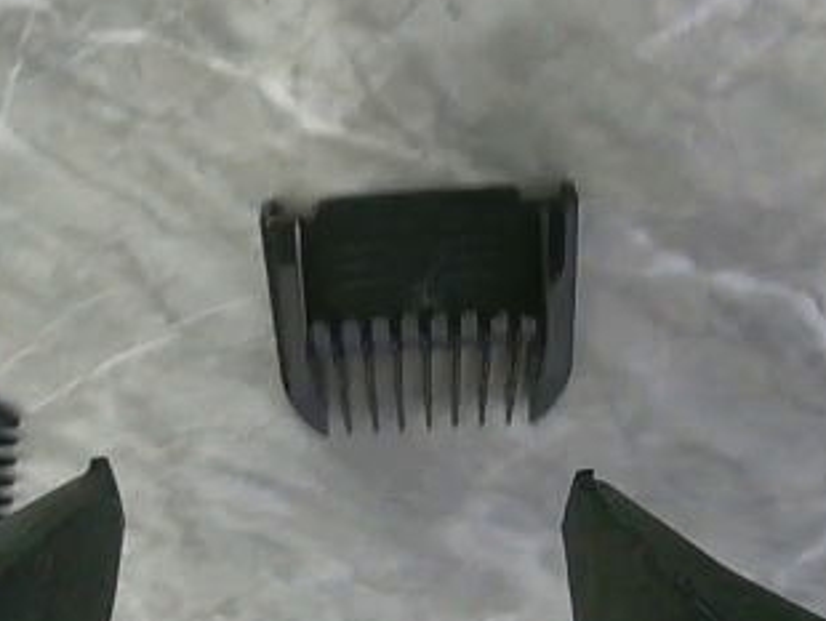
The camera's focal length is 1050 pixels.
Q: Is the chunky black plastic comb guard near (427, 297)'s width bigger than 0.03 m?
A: yes
